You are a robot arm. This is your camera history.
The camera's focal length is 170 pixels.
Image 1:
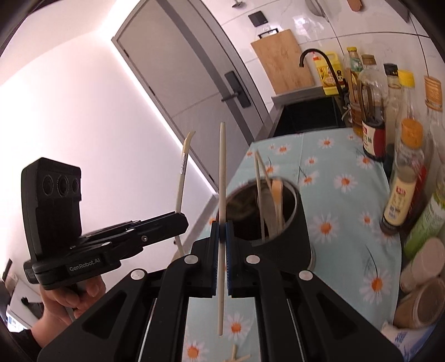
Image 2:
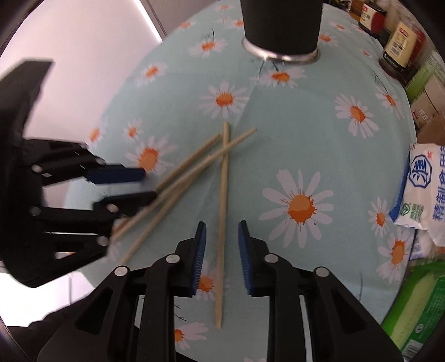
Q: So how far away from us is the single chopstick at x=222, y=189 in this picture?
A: 5.7 in
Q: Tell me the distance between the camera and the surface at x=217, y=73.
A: 7.2 in
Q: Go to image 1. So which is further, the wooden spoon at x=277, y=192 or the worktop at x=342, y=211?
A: The worktop
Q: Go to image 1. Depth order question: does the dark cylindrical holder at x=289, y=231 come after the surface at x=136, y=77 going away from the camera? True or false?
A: False
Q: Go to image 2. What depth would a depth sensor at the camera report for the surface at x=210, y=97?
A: 6.8 in
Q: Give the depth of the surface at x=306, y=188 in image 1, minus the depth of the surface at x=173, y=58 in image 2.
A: 6.5 in
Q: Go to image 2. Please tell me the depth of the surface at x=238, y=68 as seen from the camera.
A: 7.0 in
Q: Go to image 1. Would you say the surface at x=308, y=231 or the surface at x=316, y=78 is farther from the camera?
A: The surface at x=316, y=78
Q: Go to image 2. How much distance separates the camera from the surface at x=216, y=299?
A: 4.9 in
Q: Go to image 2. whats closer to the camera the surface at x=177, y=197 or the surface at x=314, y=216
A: The surface at x=314, y=216
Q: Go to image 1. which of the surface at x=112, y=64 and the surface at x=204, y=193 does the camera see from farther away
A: The surface at x=204, y=193
